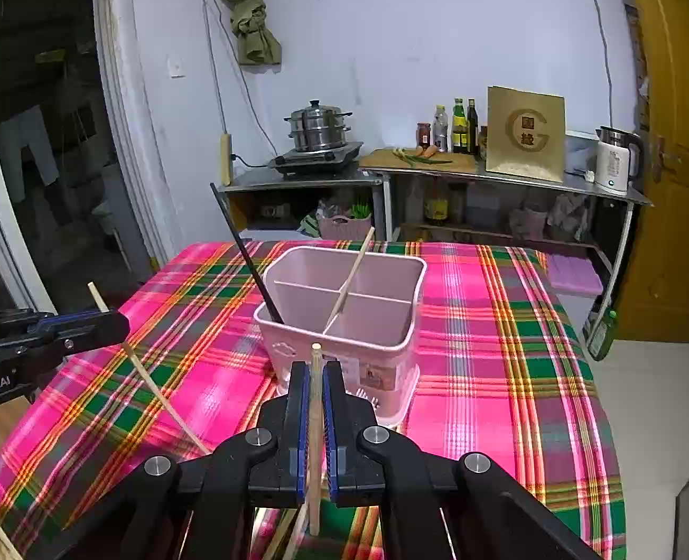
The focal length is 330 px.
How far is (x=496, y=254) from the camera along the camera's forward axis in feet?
1.875

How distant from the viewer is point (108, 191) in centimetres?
156.0

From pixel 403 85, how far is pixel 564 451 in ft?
5.014

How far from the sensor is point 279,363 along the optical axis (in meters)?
0.317

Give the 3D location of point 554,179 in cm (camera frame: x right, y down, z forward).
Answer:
(75.1, -35.5, 93.8)

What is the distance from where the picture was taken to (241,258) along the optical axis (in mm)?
650

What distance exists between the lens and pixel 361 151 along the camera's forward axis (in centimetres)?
153.6

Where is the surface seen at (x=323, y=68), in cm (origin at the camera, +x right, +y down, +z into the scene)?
(-7.8, -105.3, 137.0)

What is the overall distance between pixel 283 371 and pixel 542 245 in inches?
55.69

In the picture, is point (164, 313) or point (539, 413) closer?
point (539, 413)

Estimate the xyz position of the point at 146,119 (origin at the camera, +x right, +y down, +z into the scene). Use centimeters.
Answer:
(-72.2, -61.6, 94.3)

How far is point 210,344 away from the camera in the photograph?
42.6 cm

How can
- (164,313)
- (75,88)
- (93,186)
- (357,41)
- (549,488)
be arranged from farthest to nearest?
(93,186) > (75,88) > (357,41) > (164,313) > (549,488)

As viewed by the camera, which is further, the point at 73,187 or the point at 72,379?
the point at 73,187

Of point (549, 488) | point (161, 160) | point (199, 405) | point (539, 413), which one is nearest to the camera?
point (549, 488)

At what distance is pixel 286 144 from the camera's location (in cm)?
164.5

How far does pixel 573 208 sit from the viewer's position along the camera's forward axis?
3.897 feet

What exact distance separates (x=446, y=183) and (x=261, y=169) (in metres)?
0.874

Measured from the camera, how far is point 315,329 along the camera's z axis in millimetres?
324

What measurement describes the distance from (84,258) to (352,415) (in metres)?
3.297

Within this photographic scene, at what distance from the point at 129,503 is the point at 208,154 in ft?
4.701

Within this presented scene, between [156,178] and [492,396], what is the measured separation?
50.05 inches

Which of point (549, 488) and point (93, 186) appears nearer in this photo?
point (549, 488)
